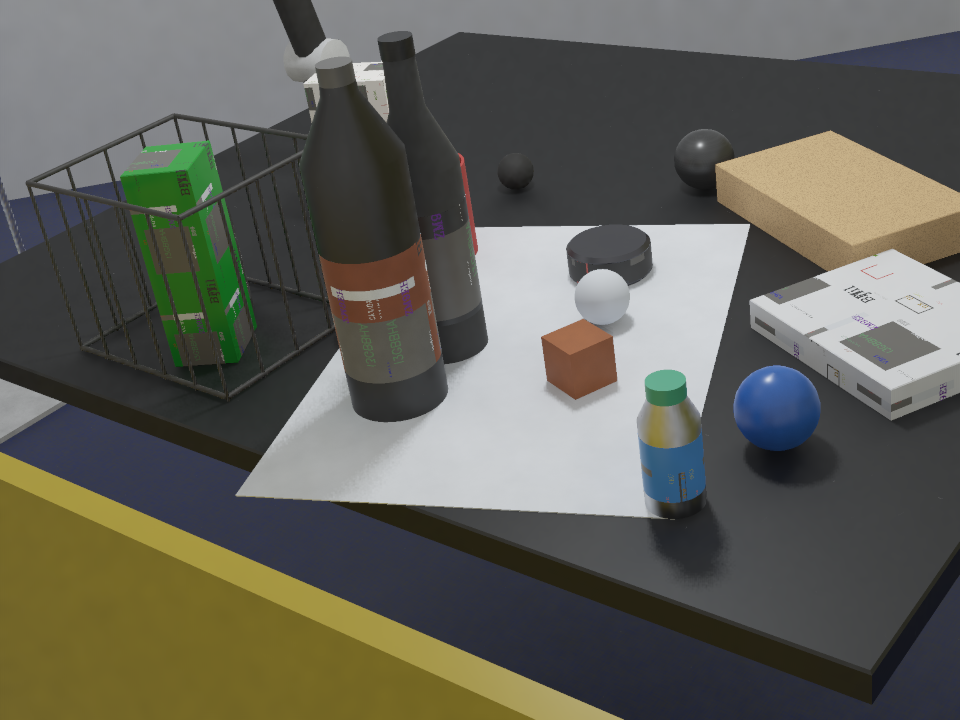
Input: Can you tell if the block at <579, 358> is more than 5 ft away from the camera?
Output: nope
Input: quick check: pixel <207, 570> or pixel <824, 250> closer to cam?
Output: pixel <207, 570>
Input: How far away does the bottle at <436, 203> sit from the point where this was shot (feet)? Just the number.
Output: 3.9
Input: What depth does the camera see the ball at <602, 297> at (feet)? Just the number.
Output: 4.1
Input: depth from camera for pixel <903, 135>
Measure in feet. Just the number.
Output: 5.2
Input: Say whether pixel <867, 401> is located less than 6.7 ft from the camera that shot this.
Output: yep
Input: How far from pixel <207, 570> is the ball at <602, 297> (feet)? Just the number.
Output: 1.9
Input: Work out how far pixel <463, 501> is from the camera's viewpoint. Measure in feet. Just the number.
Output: 3.5
